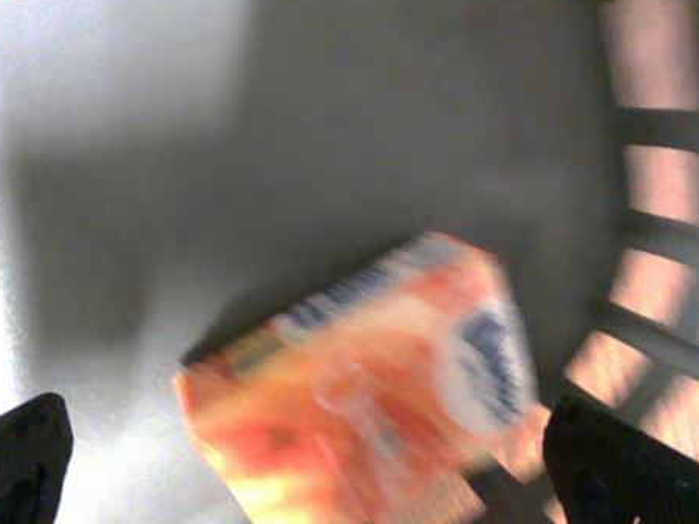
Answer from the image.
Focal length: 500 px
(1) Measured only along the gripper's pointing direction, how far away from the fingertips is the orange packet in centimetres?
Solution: Approx. 0.9 centimeters.
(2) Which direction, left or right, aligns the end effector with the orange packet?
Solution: Right.
